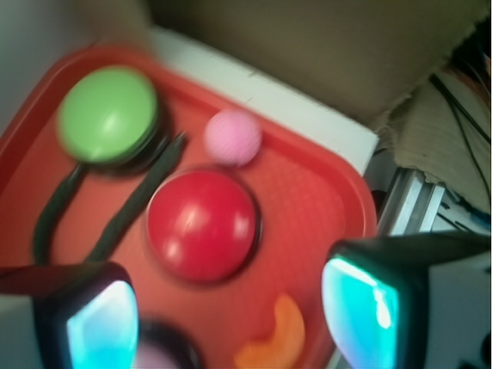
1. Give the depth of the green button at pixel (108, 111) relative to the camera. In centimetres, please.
17.2 centimetres.
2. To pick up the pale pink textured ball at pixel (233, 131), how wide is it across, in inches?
1.6 inches.
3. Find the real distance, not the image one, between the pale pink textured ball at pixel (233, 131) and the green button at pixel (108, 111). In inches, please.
3.4 inches.
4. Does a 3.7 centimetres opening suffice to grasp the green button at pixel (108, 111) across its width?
Nope.
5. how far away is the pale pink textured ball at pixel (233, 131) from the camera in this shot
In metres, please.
0.173 metres.
